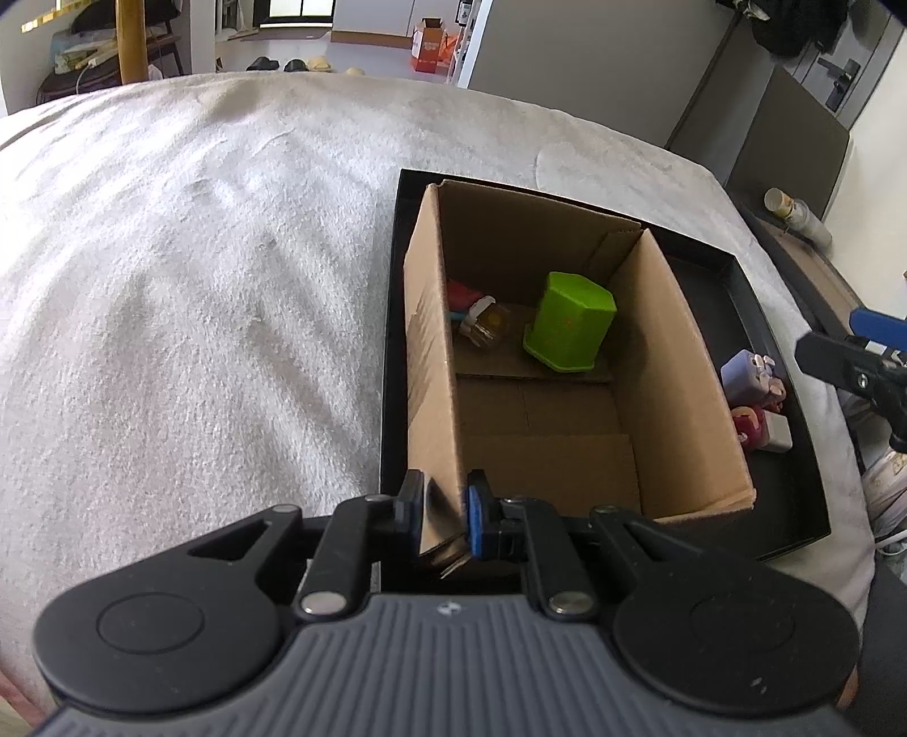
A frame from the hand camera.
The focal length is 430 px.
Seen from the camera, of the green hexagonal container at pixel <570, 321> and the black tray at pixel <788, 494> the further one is the black tray.
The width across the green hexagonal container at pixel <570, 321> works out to 4.6 cm.
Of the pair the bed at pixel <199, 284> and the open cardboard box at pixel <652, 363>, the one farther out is the bed.
